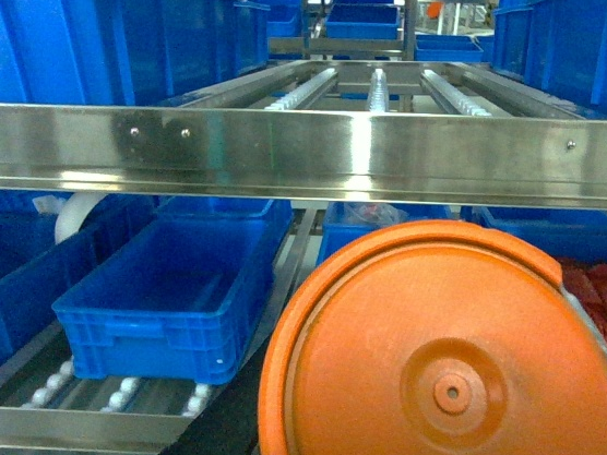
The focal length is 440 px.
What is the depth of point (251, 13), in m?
1.09
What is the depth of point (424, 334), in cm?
7.2
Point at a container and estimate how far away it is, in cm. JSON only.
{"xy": [161, 334], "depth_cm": 76.3}
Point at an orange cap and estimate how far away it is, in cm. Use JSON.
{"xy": [432, 343], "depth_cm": 7.2}
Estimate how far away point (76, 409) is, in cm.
80.9
